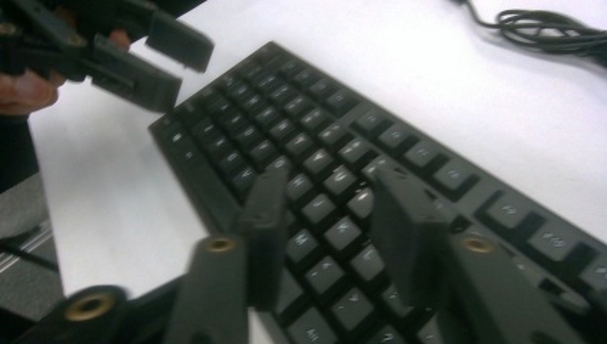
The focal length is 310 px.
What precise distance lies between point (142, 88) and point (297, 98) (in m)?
0.095

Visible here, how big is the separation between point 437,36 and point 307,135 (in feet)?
0.486

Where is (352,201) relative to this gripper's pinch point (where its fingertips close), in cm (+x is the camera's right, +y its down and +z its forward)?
(1.6, 0.8, 4.6)

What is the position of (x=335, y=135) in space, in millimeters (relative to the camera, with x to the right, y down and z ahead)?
(19, -22, 185)

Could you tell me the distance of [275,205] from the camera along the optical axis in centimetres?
7.9

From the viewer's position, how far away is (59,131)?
301 millimetres

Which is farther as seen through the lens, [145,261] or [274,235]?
[145,261]

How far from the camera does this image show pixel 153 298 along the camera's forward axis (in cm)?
6.1

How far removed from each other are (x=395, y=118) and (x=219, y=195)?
11.4cm

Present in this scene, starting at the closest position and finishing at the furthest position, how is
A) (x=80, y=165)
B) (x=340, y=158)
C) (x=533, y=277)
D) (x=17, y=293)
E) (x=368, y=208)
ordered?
1. (x=533, y=277)
2. (x=368, y=208)
3. (x=340, y=158)
4. (x=80, y=165)
5. (x=17, y=293)

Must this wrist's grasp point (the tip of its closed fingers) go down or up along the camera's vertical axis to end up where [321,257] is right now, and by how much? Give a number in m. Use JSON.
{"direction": "down", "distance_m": 0.034}

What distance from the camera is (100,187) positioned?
24.1 centimetres

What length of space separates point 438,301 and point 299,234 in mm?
91

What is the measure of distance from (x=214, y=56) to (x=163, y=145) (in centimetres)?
12.8

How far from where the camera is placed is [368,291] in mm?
134

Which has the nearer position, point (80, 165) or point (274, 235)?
point (274, 235)

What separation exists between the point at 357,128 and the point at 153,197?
0.150m

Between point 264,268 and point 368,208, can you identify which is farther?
point 368,208

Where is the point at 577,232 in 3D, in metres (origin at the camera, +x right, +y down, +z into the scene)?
(0.111, 0.025, 0.125)

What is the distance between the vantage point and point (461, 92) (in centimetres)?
21.1

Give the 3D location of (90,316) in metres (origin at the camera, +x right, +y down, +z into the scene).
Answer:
(-0.037, 0.025, 0.053)

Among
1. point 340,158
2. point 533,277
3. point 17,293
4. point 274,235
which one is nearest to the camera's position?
point 274,235

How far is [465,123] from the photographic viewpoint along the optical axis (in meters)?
0.196

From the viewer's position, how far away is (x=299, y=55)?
28.0 centimetres

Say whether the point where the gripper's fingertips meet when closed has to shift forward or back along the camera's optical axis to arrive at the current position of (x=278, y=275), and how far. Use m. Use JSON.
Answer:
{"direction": "back", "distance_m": 0.038}

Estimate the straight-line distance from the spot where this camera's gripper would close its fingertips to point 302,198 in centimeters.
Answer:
5.6

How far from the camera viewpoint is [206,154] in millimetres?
212
